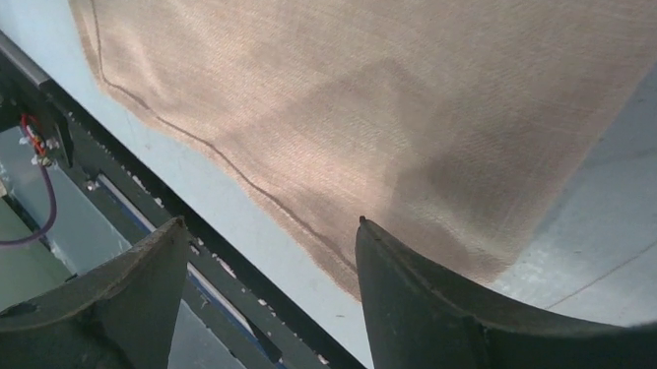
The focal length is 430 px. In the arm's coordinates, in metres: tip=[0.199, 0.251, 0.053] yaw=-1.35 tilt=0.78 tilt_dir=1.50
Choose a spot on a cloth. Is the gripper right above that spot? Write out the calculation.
Cloth: at (398, 78)
Going straight down, the gripper lands at: (336, 174)
Gap right in the image ≈ 0.018 m
Gap up in the image ≈ 0.048 m
Image right, in the arm's axes = (cos(yaw), sin(yaw)) = (cos(-1.35), sin(-1.35)) = (0.219, -0.976)
Image up, in the arm's axes = (-sin(yaw), cos(yaw)) = (0.976, 0.219)
Move = gap right · image right + gap up · image up = 0.018 · (0.219, -0.976) + 0.048 · (0.976, 0.219) = (0.051, -0.007) m
Goal = tip + move = (0.199, 0.251) + (0.051, -0.007) = (0.250, 0.244) m
Distance to move = √(0.051² + (-0.007)²) = 0.051 m
Lined up (within 0.02 m)? 0.051 ≥ 0.02, so no
